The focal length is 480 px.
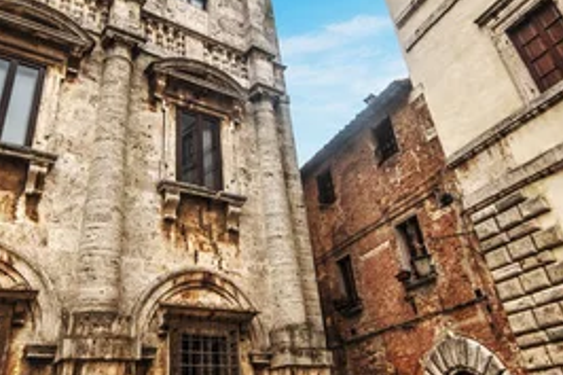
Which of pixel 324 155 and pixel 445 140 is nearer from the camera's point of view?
pixel 445 140

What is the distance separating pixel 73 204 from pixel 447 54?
8.59m

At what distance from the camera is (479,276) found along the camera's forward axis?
10.9m

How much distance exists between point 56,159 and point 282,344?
15.1 ft

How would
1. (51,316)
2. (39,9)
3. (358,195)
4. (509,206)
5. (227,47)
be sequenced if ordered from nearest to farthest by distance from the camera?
(51,316) → (39,9) → (509,206) → (227,47) → (358,195)

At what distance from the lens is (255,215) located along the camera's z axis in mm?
9336

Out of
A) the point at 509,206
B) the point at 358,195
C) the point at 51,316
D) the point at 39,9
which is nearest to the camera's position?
the point at 51,316

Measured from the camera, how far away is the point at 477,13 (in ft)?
34.0

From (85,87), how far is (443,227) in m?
8.57

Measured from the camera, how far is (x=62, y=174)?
7212 mm

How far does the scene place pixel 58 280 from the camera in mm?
6587

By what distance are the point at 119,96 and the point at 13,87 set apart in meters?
1.69

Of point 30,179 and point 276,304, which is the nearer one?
point 30,179

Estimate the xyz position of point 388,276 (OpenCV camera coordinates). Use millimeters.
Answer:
(2724, 2239, 13625)

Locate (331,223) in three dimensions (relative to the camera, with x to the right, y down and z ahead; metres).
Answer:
(1.50, 1.05, 16.36)

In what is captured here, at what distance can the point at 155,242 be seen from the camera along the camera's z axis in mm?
7819

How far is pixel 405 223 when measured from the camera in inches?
523

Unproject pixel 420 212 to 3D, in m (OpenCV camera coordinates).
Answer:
(3.37, 0.52, 12.71)

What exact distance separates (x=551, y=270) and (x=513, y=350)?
2.57 m

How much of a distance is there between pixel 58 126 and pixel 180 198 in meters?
2.38

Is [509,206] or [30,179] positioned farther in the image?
[509,206]

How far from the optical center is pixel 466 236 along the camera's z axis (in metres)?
11.2

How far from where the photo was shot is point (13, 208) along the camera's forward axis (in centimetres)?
655
